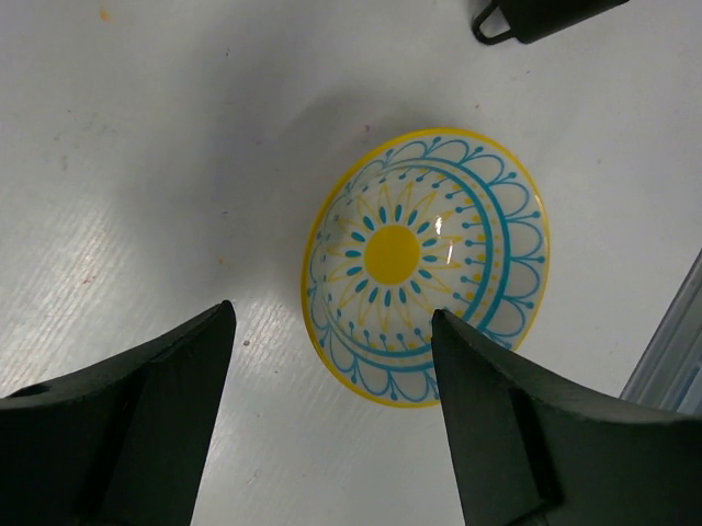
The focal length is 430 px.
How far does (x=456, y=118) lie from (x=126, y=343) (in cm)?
20.0

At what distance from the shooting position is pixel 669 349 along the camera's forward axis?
0.338 m

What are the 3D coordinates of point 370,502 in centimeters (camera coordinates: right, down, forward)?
(1.3, 14.5, 26.0)

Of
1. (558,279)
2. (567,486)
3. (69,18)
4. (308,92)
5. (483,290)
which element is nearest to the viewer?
(567,486)

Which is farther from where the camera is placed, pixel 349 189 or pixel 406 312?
pixel 406 312

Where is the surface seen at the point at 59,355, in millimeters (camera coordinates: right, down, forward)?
(-126, 39, 184)

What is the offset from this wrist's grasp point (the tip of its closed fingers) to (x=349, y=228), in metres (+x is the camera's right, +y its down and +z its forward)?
(0.006, -0.036, 0.060)

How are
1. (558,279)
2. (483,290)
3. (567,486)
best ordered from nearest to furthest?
(567,486), (483,290), (558,279)

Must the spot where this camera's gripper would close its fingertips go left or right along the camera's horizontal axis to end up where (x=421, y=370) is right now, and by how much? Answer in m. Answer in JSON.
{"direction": "right", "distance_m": 0.040}

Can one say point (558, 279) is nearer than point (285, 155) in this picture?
No

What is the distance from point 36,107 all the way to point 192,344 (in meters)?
0.128

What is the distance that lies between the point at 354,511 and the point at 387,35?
0.874ft

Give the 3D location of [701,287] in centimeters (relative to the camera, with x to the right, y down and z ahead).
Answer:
(28.0, 1.7, 33.8)

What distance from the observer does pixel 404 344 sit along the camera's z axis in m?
0.217

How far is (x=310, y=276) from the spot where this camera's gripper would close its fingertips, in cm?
2.1

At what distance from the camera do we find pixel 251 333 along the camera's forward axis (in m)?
0.214

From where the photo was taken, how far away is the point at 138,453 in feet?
0.274

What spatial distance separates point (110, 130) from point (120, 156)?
0.034 ft

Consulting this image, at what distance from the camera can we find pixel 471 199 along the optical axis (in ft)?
0.696

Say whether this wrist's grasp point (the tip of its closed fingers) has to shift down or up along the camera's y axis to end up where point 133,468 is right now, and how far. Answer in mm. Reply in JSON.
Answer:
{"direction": "down", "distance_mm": 21}

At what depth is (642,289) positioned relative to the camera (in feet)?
1.034

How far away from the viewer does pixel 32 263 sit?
0.174 meters

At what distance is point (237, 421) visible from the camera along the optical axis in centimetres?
21.9

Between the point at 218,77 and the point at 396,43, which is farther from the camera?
the point at 396,43

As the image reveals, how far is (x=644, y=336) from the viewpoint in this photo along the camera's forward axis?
32.6cm

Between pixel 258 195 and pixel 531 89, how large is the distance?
0.169 metres

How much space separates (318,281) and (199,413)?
7.7 cm
